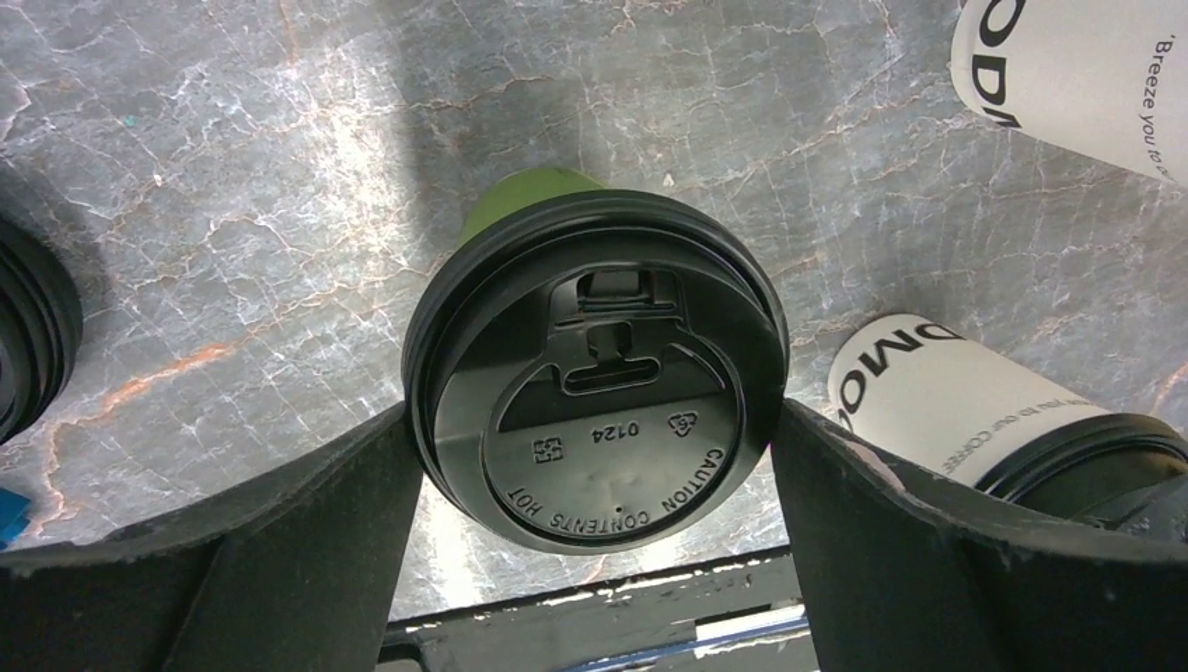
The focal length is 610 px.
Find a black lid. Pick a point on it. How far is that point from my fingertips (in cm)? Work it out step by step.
Where the fingertips would meet: pixel (595, 413), depth: about 14.9 cm
Black lid: pixel (596, 346), depth: about 11.9 cm
Forward = object depth - fingertip depth = 11.9 - 14.9 = -3.0 cm
Right of the fingertips: about 0.1 cm
Down from the fingertips: about -1.7 cm
Straight-line distance = sqrt(forward^2 + right^2 + down^2) = sqrt((-3.0)^2 + 0.1^2 + (-1.7)^2) = 3.4 cm
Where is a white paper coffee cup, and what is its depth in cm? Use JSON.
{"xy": [1071, 66], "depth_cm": 17.7}
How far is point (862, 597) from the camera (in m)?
0.095
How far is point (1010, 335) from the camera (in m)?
0.303
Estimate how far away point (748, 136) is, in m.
0.230
